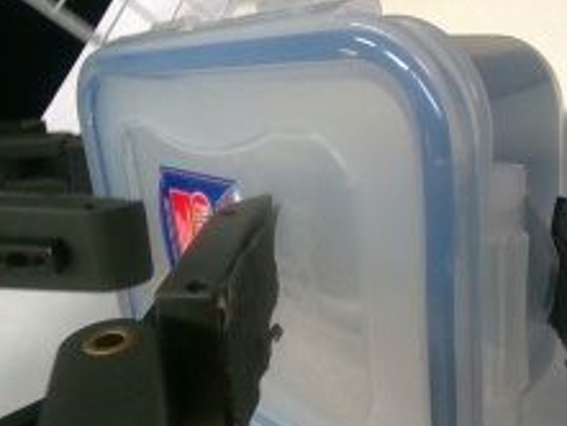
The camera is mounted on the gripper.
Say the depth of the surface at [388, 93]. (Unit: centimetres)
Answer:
7.2
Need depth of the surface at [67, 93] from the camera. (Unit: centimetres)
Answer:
51.9
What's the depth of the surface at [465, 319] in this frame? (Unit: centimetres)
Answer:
7.3
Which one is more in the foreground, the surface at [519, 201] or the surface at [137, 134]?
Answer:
surface at [519, 201]
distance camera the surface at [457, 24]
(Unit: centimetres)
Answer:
22.4
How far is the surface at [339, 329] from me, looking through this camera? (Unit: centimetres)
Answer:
9.3
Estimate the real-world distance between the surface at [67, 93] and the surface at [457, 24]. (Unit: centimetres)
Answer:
39.4
